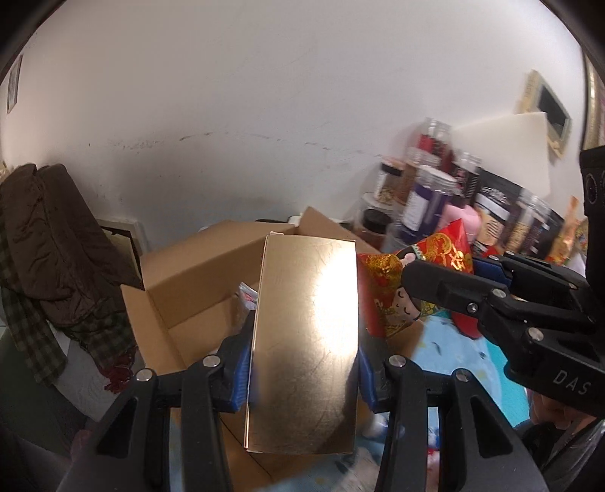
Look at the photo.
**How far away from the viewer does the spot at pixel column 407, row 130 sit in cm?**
39.4

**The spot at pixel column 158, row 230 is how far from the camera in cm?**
64.0

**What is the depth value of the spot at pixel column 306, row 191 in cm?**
51.5

